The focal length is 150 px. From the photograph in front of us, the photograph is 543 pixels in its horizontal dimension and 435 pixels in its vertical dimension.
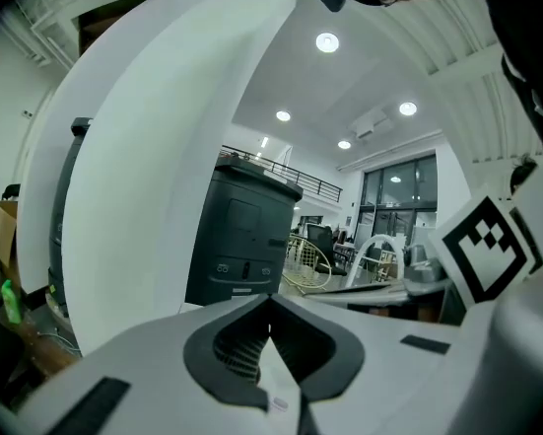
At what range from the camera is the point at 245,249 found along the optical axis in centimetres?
66.5

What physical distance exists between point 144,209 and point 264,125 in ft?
21.132

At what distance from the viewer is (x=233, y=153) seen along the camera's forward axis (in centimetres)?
541.9

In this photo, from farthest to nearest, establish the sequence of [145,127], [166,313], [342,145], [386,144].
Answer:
[342,145] > [386,144] > [166,313] > [145,127]

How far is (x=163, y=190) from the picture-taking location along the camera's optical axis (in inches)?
6.76

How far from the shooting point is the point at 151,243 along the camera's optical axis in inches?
6.52

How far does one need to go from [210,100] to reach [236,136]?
6307 mm

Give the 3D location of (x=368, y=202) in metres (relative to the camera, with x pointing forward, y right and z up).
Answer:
(5.520, 3.967, 0.627)

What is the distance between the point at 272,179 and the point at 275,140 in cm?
605.9

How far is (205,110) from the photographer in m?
0.191

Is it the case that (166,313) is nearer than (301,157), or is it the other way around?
(166,313)

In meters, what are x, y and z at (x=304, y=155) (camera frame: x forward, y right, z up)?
(6.252, 1.436, 2.748)

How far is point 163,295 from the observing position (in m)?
0.202

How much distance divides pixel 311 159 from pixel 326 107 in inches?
95.95

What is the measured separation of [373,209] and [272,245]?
235.62 inches

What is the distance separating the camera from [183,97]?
17.3cm

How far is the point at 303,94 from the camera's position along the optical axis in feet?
12.804

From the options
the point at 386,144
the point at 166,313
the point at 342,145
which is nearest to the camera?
the point at 166,313

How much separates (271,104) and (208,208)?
555.8 cm

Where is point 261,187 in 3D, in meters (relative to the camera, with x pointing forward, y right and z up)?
(0.688, -0.046, 0.139)

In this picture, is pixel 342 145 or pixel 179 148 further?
pixel 342 145

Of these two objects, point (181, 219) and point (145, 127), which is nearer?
point (145, 127)

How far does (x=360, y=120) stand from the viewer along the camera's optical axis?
4.151 metres
